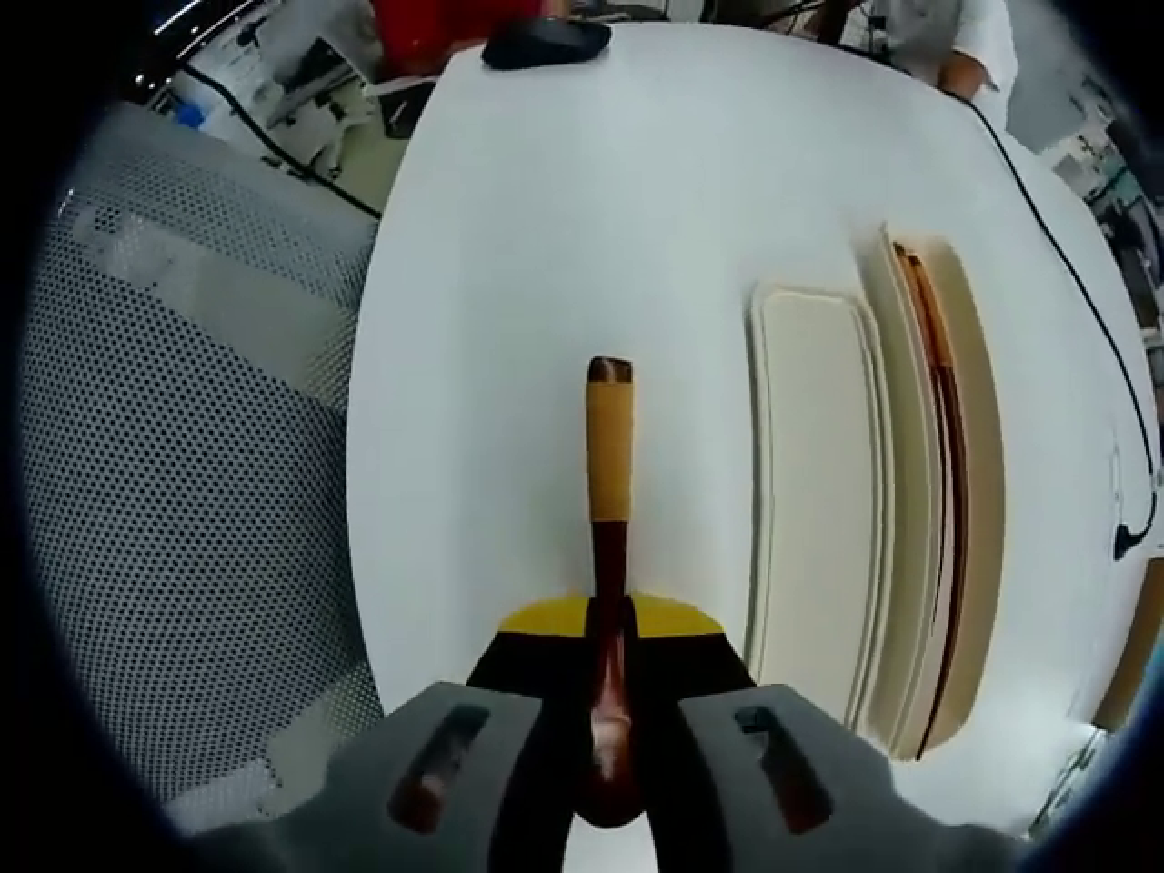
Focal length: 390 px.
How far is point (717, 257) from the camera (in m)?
0.142
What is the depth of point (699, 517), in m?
0.126
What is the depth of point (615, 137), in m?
0.161
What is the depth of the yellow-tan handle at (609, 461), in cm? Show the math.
Physical span ~ 5.4 cm
Edge pixels: (609, 359), (609, 521)
Span in the image = 521 - 359 = 162 px
Distance from the camera = focal length * physical span / span in the image = 390 * 5.4 / 162 = 13.0 cm
